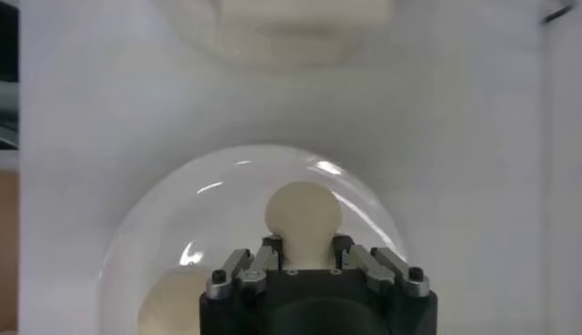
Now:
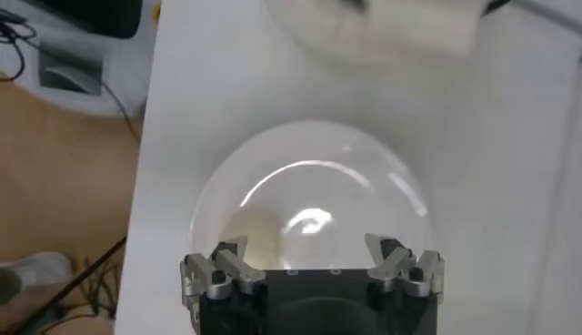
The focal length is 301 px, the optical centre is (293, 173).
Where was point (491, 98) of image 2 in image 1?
[450, 83]
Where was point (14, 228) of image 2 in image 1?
out of view
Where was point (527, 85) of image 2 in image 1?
[489, 61]
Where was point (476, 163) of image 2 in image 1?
[448, 162]
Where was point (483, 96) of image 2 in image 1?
[440, 82]
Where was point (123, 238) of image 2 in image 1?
hidden
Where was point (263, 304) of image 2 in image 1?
on the gripper
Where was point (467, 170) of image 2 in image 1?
[439, 172]
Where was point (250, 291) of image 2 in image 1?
on the gripper
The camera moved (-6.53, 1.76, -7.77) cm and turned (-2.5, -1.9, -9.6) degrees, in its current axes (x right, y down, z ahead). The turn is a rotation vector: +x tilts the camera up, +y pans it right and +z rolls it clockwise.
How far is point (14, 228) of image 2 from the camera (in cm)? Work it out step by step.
In image 1: out of view, so can't triangulate
Estimated depth ≈ 103.4 cm
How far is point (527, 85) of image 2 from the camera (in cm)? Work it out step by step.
In image 1: (489, 61)
Lens distortion: small
Corrected for the turn = (489, 61) rotated by (2.5, 1.9, 9.6) degrees = (525, 80)
Parallax in y = 80 − 85 = -5 px, too small to triangulate
Estimated depth ≈ 41.9 cm
